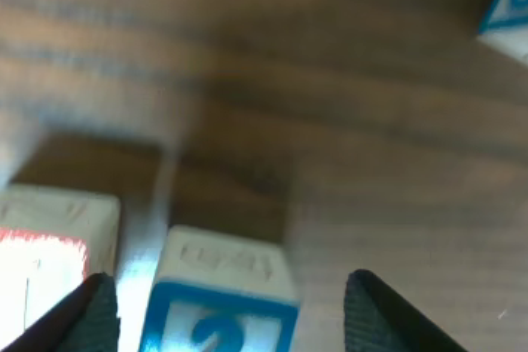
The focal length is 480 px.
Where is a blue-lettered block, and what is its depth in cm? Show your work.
Pixel: (223, 300)
Edges: (148, 311), (291, 340)
Size in the image = sqrt((291 - 148)^2 + (340 - 311)^2) = 146 px
True size: about 2.9 cm
Depth = focal length * true size / size in the image = 480 * 2.9 / 146 = 9.5 cm
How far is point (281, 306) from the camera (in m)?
0.094
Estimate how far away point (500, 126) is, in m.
0.121
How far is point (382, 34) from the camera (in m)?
0.118
